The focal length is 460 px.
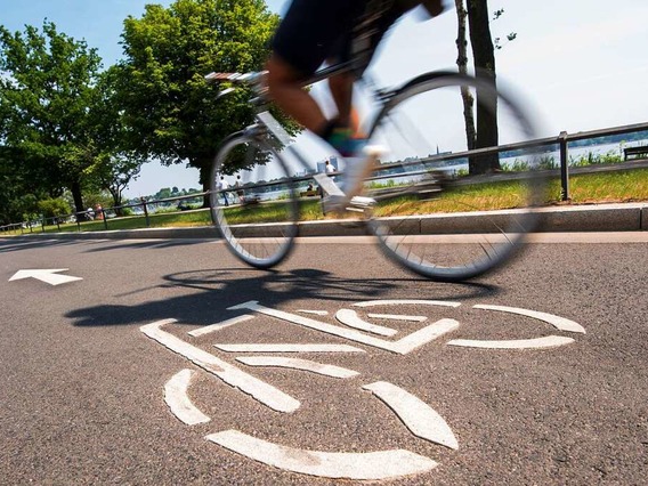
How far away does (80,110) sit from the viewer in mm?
36223

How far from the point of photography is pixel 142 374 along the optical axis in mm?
2209

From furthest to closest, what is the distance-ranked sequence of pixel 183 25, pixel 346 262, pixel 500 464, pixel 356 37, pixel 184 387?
pixel 183 25, pixel 346 262, pixel 356 37, pixel 184 387, pixel 500 464

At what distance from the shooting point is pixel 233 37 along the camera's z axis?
1046 inches

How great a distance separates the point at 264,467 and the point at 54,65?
147 ft

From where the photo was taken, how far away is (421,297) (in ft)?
9.67

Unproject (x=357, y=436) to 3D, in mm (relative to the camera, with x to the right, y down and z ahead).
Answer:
(107, 616, 1456)

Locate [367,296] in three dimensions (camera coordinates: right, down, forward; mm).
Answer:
(301, 364, 3135)

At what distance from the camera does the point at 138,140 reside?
25334 millimetres

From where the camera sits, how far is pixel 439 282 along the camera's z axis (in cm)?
330

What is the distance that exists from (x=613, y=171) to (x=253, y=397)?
267 inches

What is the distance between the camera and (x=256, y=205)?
481 cm

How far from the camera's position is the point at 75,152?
115ft

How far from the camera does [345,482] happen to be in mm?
1246

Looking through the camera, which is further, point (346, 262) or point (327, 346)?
point (346, 262)

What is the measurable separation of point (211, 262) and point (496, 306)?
3.87 m

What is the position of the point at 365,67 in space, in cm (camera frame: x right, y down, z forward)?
(28, -117, 306)

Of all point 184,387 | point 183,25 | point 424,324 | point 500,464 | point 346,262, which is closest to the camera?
point 500,464

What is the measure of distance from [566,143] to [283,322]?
184 inches

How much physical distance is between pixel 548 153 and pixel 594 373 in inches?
63.3

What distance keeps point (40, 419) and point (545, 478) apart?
1.90m

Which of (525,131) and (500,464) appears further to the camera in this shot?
(525,131)

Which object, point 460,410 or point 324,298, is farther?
point 324,298
